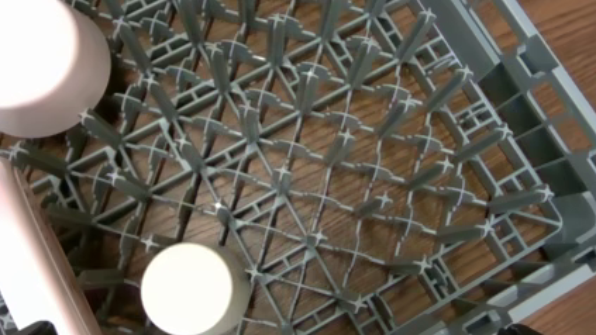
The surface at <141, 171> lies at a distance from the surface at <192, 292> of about 160 mm.
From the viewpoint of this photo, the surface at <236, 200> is 401 mm away.
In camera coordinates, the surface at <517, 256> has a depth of 395 mm.
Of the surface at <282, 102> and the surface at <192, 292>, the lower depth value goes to the surface at <192, 292>.
